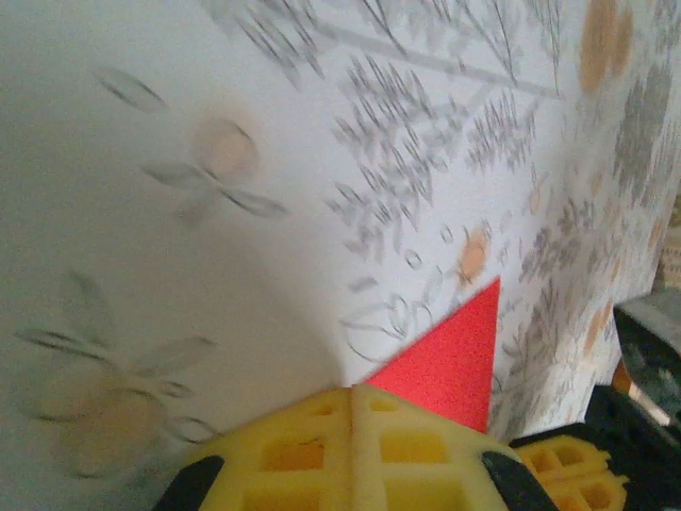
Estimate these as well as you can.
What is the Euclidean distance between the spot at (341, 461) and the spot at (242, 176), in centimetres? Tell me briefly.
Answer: Around 4.6 cm, point to point.
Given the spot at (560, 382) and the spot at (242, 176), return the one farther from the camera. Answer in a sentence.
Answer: The spot at (560, 382) is deeper.
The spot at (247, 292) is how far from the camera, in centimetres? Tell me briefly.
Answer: Close to 6.9 cm.
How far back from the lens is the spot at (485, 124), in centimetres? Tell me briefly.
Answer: Close to 11.5 cm.
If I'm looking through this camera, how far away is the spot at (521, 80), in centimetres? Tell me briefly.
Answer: Close to 12.6 cm.
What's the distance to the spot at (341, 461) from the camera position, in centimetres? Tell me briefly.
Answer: Approximately 6.2 cm.
